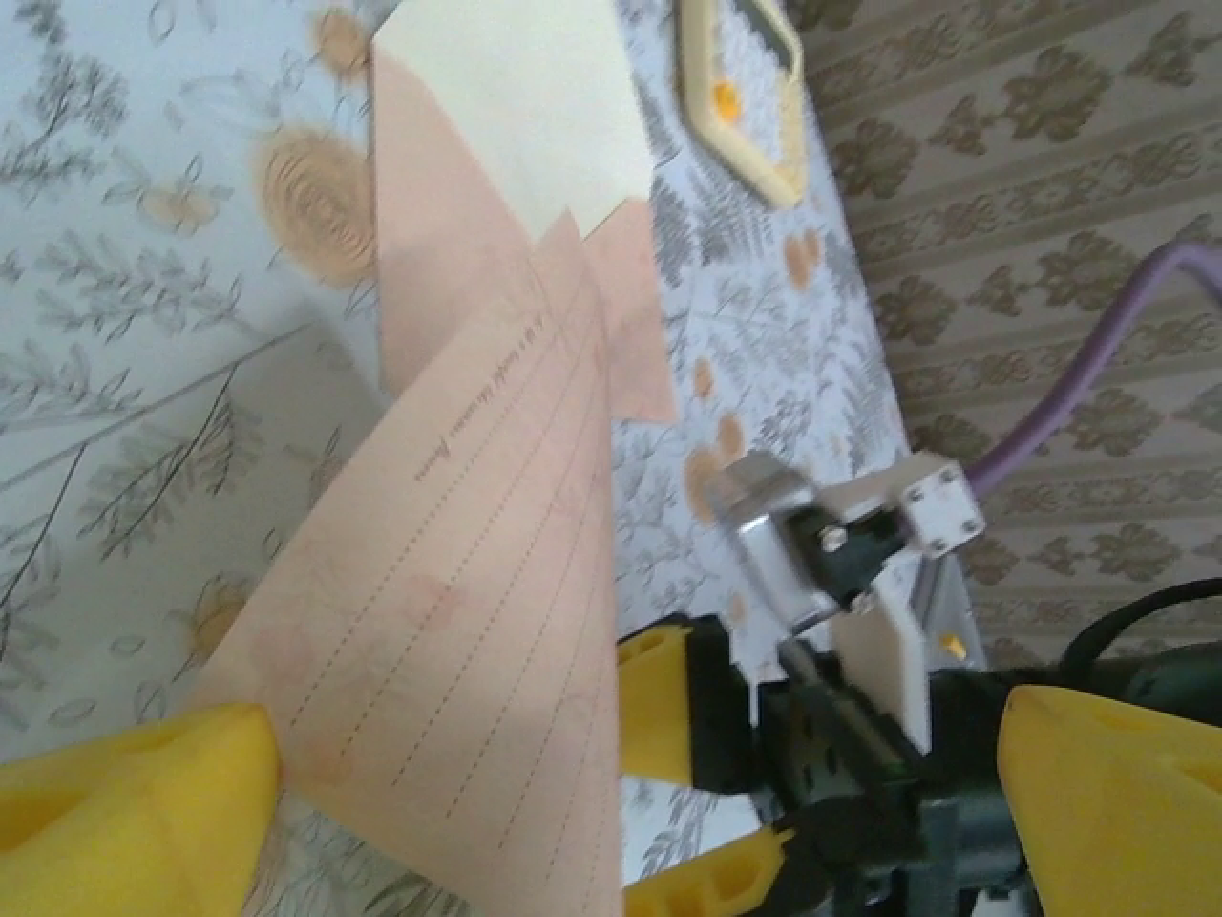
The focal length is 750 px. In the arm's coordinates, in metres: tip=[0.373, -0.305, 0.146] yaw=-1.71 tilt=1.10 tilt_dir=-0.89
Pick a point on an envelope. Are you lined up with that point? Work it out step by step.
Envelope: at (506, 119)
Going straight down, the gripper lands at: (182, 704)
Error right in the picture ≈ 0.087 m
Error up in the picture ≈ 0.209 m
Picture right, in the arm's axes = (cos(yaw), sin(yaw)) = (cos(-1.71), sin(-1.71)) = (-0.139, -0.990)
Picture up, in the arm's axes = (-sin(yaw), cos(yaw)) = (0.990, -0.139)
Move = error right * picture right + error up * picture up = 0.087 * (-0.139, -0.990) + 0.209 * (0.990, -0.139) = (0.195, -0.115) m
Goal = tip + move = (0.373, -0.305) + (0.195, -0.115) = (0.568, -0.420) m
Distance to move = sqrt(0.195^2 + (-0.115)^2) = 0.226 m
Lined up (within 0.02 m)? 0.226 >= 0.02, so no
